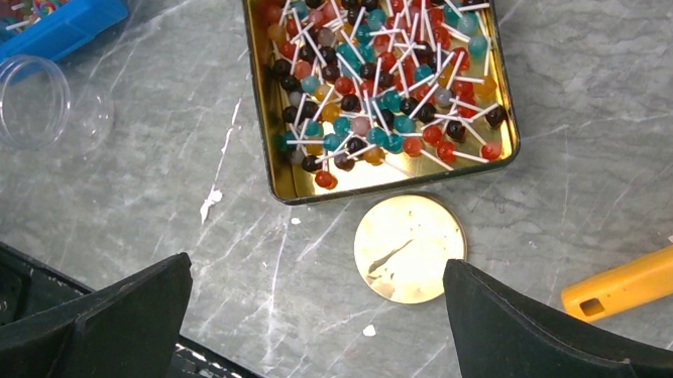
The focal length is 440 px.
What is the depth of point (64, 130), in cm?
44.2
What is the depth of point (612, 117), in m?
0.30
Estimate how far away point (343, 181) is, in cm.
34.9
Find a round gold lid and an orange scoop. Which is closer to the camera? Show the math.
Round gold lid: pixel (409, 248), depth: about 32.7 cm
Orange scoop: pixel (663, 269), depth: about 25.9 cm
Compare the depths: 25.9 < 32.7
Answer: orange scoop
